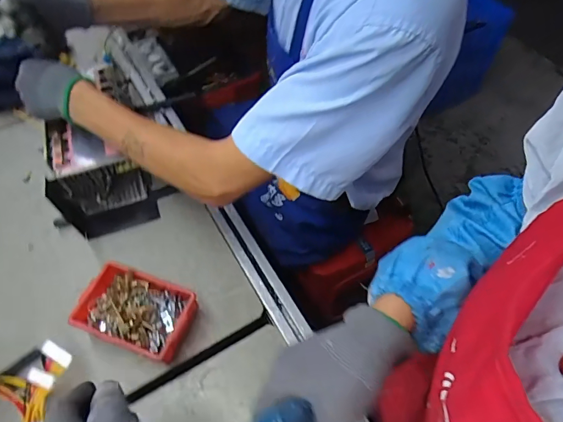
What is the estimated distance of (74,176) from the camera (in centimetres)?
58.7

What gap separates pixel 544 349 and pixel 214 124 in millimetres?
1018

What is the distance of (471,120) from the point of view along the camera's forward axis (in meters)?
1.85

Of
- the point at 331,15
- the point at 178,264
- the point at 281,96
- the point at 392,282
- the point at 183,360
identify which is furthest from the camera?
the point at 178,264

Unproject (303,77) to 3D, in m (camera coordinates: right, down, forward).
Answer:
(0.023, -0.142, 0.421)

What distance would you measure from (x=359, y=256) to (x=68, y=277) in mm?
576

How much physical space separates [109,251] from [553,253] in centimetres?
59.3

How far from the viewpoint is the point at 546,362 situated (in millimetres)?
178

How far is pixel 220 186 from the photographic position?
49.1 cm

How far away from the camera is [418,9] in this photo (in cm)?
35.7

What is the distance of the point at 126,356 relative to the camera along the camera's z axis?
546 mm

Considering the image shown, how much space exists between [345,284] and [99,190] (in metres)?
0.58

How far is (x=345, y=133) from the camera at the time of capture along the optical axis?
1.447 ft

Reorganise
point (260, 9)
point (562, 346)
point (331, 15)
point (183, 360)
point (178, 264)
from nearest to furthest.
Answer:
point (562, 346)
point (331, 15)
point (183, 360)
point (178, 264)
point (260, 9)

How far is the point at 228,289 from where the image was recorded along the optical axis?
594 millimetres

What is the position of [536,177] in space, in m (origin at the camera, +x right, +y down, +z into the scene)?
(0.180, -0.023, 0.278)

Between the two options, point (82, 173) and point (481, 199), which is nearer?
point (481, 199)

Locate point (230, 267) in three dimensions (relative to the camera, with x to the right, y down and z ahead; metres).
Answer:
(-0.079, 0.089, 0.616)

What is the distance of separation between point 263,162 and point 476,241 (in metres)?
0.24

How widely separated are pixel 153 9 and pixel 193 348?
58.0 centimetres

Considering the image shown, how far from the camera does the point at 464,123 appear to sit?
1.84 meters

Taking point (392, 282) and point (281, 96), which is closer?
point (392, 282)

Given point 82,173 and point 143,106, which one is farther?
point 143,106
